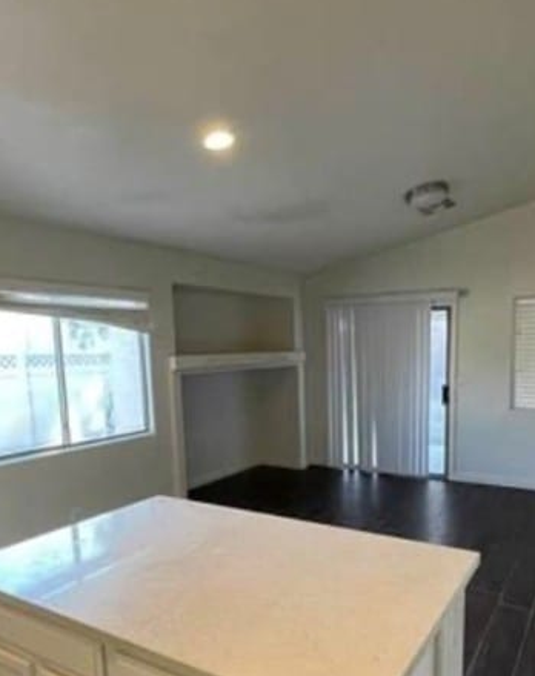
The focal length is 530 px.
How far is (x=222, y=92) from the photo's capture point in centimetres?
241

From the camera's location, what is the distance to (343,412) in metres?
5.97

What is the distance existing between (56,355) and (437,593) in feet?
10.5

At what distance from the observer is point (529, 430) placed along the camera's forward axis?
4767 millimetres

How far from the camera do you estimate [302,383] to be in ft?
20.3

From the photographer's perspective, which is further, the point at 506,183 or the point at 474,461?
the point at 474,461

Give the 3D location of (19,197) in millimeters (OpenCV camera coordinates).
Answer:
(-1357, -763, 3233)

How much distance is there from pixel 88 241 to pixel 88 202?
578 mm

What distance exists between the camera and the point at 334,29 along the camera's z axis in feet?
6.80

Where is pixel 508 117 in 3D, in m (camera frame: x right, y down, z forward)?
(1.38, -1.24, 2.98)

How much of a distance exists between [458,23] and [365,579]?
6.79ft

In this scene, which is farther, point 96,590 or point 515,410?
point 515,410

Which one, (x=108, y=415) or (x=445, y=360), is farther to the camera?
(x=445, y=360)

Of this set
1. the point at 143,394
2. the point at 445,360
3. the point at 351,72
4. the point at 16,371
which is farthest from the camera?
the point at 445,360

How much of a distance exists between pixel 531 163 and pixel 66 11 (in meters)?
3.21

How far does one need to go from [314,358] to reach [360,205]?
247 cm

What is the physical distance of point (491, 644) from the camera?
239cm

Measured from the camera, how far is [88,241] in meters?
3.94

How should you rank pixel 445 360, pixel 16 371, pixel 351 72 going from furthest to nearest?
pixel 445 360
pixel 16 371
pixel 351 72

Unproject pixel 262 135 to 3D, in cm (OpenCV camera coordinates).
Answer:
(-1, -102, 285)

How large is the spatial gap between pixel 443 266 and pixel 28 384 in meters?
3.84

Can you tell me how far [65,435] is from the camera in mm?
3837

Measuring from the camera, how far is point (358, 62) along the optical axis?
2.29 metres
